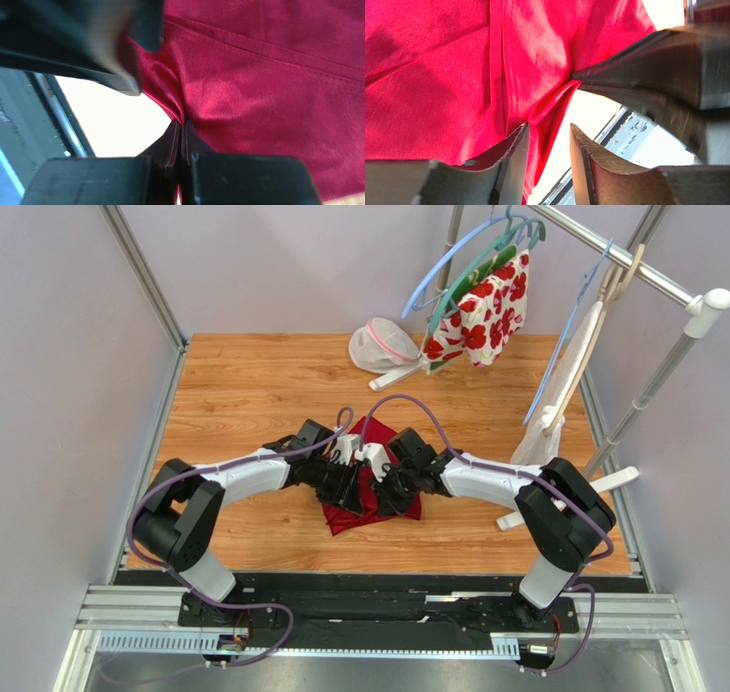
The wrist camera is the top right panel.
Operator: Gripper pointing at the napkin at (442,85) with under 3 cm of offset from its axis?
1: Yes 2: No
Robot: 2: No
